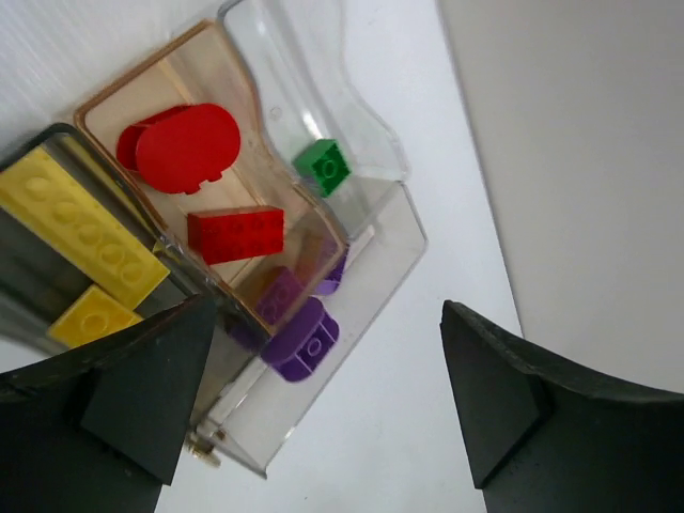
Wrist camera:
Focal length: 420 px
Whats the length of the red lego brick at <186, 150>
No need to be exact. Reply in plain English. I'd guess 6 cm.
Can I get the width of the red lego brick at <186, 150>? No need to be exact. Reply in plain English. Somewhere near 4 cm.
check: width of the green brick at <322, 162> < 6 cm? Yep
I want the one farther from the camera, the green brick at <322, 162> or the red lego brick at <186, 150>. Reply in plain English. I'd go with the green brick.
